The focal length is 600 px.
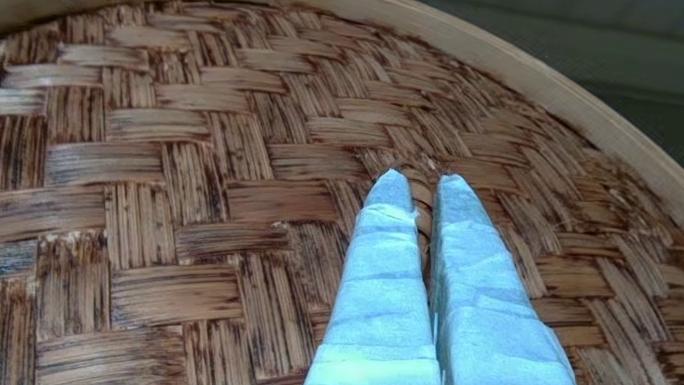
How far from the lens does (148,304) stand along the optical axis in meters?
0.137

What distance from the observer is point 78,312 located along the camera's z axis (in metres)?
0.134

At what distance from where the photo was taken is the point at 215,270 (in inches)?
5.75

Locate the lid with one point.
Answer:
(54, 248)

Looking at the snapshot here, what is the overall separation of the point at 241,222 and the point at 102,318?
41 mm

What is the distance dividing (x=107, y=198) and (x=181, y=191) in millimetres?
18

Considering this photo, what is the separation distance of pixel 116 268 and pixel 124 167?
34mm

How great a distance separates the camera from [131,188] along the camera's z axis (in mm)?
160

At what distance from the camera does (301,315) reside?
0.139 m

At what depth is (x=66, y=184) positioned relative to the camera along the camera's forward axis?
157 millimetres

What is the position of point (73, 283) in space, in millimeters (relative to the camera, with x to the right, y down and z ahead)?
(-61, 21, 138)

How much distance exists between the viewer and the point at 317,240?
155 millimetres

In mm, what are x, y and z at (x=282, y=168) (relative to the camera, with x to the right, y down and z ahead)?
(-17, -7, 173)

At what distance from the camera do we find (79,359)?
5.00 inches
